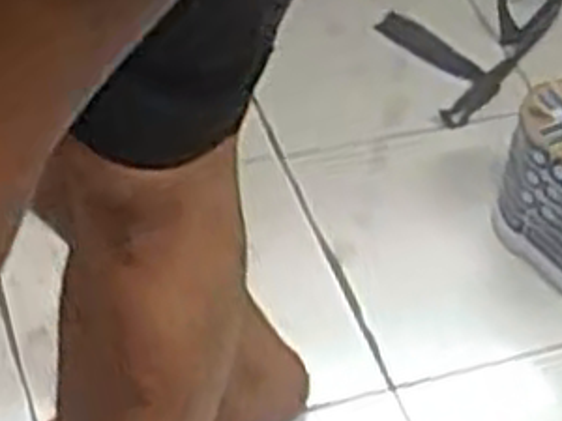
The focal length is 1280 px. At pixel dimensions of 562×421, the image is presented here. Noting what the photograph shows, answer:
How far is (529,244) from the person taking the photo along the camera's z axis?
1.196 metres

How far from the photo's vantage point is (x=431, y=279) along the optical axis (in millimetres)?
1286

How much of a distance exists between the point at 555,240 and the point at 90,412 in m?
0.541

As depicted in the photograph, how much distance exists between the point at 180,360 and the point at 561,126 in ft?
1.767

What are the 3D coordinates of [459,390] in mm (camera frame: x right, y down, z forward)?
(179, 180, 1270)

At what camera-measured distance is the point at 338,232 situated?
120.7 centimetres

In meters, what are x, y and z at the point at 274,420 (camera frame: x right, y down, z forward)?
(-0.005, 0.169, 1.025)

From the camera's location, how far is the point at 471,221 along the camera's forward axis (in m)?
1.284

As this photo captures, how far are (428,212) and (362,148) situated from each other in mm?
97

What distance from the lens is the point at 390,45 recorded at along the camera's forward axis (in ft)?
4.688

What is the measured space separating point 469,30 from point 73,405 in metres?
0.808

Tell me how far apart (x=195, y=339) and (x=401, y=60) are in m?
0.758

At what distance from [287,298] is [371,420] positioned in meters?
0.144

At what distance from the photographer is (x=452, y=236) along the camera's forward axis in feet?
4.230

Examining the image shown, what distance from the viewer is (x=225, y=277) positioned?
73.3cm

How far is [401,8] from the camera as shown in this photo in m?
1.511

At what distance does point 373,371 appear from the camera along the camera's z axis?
1110mm

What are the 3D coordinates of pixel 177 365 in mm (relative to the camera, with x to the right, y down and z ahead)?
(-58, 87, 716)
